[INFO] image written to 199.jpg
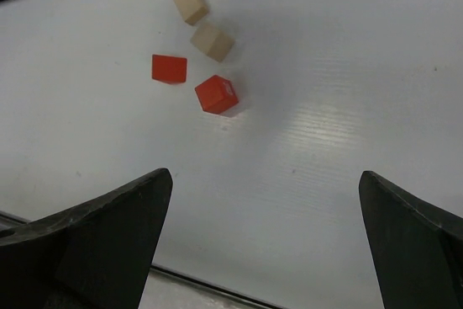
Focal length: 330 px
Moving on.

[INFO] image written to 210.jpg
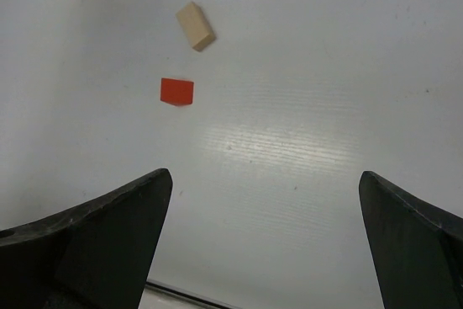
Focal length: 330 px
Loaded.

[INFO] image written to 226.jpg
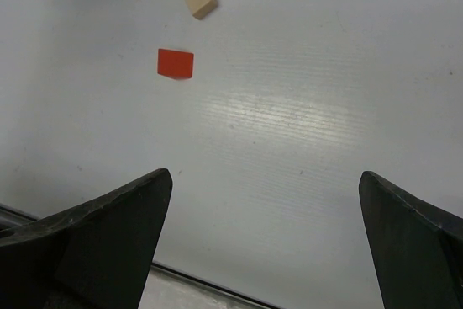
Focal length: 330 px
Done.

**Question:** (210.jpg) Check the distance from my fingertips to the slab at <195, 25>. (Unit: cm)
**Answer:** 31.5 cm

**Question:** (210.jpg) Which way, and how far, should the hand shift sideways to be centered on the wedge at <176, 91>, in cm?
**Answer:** 11.7 cm left

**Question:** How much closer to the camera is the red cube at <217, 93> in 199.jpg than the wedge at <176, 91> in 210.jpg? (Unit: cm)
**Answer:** 6.4 cm

